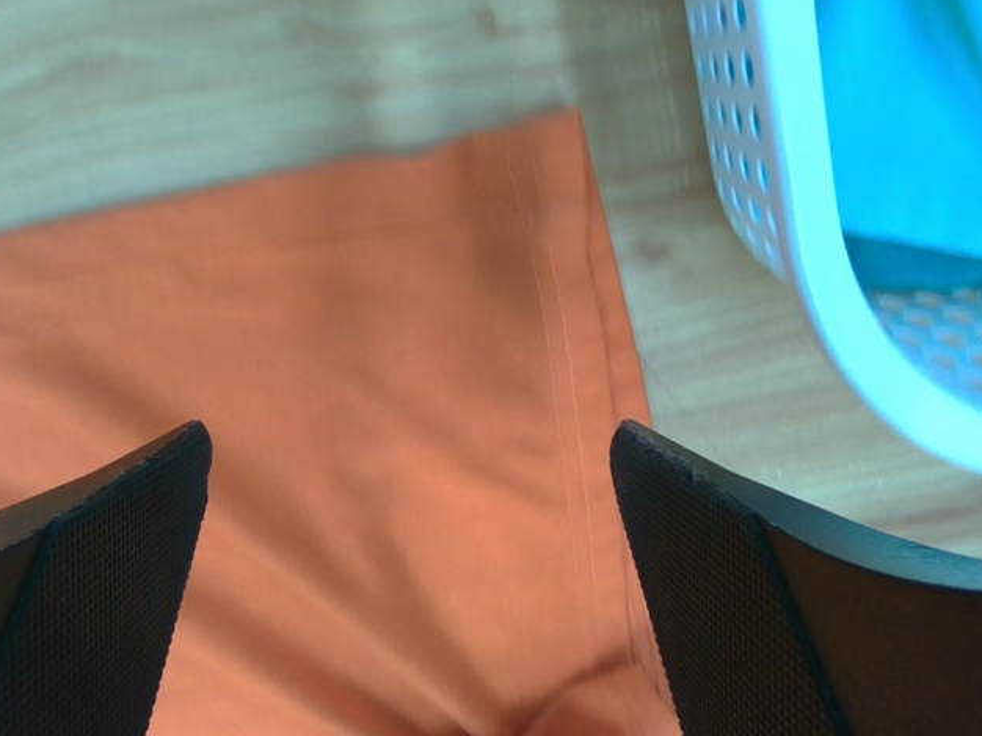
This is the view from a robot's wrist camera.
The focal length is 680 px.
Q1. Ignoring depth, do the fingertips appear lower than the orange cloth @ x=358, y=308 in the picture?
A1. Yes.

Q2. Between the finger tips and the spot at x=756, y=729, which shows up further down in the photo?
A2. In the photo, the spot at x=756, y=729 appears further down.

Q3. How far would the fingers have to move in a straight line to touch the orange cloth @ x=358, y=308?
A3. The gap between the jaw tips and the orange cloth is about 7.0 cm.

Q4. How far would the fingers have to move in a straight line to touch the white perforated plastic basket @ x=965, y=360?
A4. The gap between the jaw tips and the white perforated plastic basket is about 13.1 cm.

